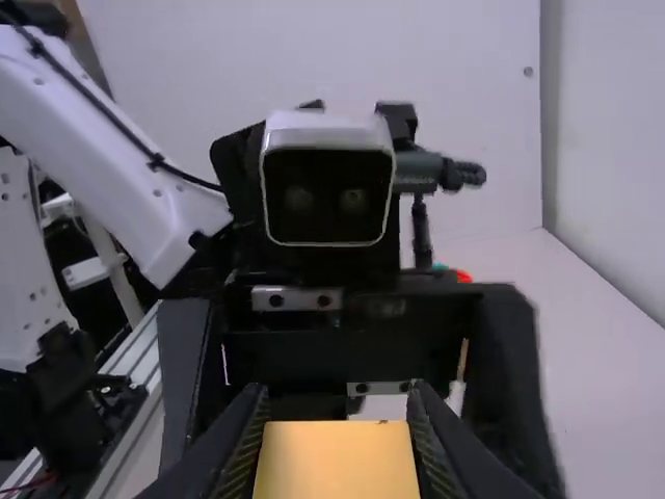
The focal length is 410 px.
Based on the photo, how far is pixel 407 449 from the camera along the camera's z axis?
85 millimetres

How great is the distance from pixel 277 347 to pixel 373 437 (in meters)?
0.09

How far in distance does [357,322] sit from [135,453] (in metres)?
0.48

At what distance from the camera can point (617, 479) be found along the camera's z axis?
35.8 centimetres

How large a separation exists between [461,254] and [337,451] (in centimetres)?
77.3

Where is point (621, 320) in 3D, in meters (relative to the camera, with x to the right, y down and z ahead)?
(0.388, 0.089, 0.543)

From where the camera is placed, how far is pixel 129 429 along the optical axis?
1.656 ft

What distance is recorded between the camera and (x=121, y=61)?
0.74m

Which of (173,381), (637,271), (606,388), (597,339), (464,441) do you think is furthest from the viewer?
(637,271)

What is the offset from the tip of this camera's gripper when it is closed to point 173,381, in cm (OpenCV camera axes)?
(-4.9, 0.3, 2.7)

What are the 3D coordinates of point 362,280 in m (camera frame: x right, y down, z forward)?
(0.012, 0.011, 0.169)

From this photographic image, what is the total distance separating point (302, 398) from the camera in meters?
0.17

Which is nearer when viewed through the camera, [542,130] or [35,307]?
[35,307]

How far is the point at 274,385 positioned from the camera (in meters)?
0.17

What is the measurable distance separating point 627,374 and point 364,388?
43.4 cm

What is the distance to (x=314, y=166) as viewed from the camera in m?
0.12

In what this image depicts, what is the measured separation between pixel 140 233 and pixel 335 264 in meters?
0.15

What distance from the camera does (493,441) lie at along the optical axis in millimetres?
137

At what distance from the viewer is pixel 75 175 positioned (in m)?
0.25

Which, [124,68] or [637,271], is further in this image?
[124,68]

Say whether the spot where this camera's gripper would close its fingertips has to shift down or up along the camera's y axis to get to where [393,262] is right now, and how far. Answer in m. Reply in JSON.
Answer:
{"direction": "up", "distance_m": 0.031}

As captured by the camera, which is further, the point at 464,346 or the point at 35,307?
the point at 35,307

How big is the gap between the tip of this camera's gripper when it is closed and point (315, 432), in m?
0.009

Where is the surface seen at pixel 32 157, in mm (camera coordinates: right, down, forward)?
(-191, -61, 255)

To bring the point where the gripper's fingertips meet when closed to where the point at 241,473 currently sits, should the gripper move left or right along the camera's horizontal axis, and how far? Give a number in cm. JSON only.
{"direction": "left", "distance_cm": 1.7}

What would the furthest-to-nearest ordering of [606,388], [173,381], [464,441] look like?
[606,388], [173,381], [464,441]

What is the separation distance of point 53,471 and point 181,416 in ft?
1.49
